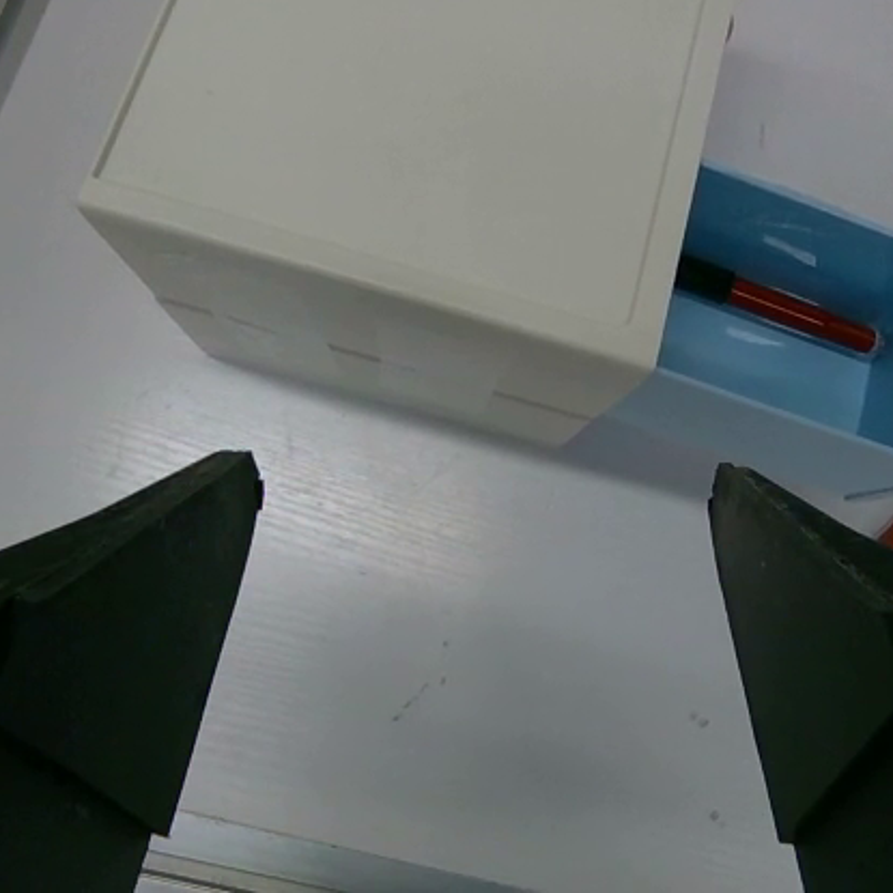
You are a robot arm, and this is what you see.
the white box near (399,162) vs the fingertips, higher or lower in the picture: higher
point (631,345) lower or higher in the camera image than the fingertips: higher
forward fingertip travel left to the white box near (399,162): 12.3 centimeters
